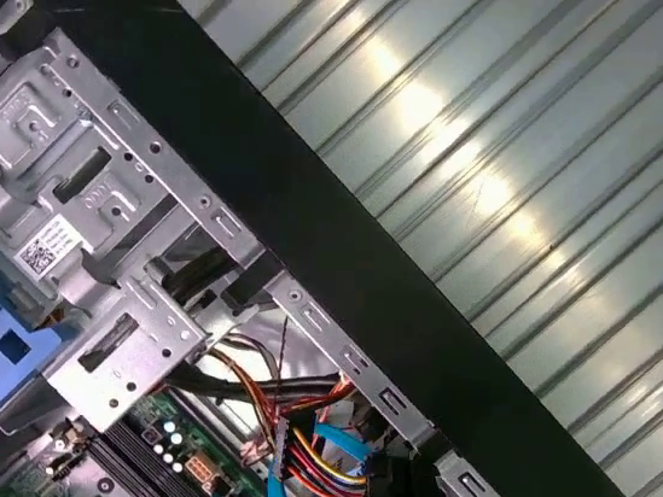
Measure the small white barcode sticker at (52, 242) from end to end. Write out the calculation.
Physical size ≈ 2.5 cm
Edge pixels: (24, 268), (71, 226)
Size in pixels = √((71 - 24)² + (268 - 226)²) = 63 px
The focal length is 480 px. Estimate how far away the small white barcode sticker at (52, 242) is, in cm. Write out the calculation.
Depth = focal length · physical size / size in pixels = 480 · 2.5 / 63 = 19.0 cm
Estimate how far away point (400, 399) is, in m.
0.184
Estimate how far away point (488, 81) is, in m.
0.334
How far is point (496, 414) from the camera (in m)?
0.182
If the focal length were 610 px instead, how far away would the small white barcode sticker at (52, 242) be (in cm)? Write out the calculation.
Depth = focal length · physical size / size in pixels = 610 · 2.5 / 63 = 24.2 cm
